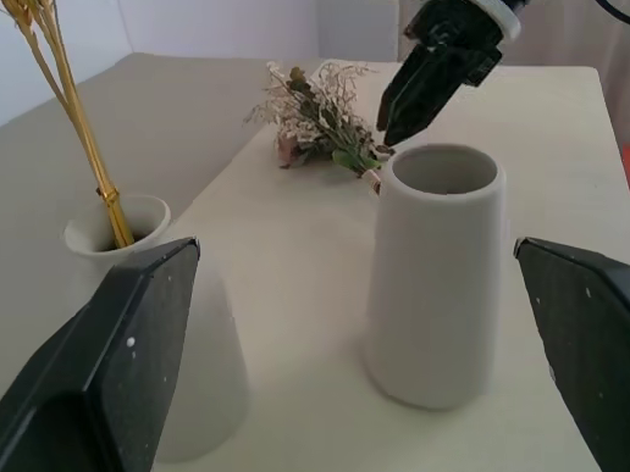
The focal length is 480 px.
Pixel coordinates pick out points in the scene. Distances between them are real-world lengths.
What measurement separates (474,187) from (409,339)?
0.085 metres

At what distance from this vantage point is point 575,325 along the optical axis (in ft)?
0.265

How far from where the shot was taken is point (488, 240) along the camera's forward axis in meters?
0.226

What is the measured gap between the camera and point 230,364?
0.266m

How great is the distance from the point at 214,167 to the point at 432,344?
35.6cm

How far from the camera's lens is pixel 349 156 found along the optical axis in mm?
449

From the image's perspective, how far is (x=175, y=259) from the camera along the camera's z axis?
8.9cm

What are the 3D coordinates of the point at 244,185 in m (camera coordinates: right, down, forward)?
(-0.072, -0.052, 0.494)

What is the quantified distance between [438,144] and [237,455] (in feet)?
0.658

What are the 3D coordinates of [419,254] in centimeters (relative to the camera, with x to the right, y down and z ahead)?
(4.9, 0.8, 22.4)

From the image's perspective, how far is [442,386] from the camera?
0.264 metres

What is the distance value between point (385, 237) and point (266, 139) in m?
0.367

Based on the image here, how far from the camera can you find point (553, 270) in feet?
0.286

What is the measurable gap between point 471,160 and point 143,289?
20.0 cm

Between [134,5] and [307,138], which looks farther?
[134,5]

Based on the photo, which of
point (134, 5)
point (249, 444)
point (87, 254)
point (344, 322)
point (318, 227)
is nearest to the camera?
point (87, 254)

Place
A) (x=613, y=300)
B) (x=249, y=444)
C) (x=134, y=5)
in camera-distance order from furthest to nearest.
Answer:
1. (x=134, y=5)
2. (x=249, y=444)
3. (x=613, y=300)

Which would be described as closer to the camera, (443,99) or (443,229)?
(443,229)

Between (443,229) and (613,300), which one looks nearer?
(613,300)

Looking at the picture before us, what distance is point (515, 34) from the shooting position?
327 millimetres

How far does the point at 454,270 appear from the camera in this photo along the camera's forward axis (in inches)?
8.95

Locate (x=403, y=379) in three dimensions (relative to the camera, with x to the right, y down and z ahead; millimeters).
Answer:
(49, 79, 267)
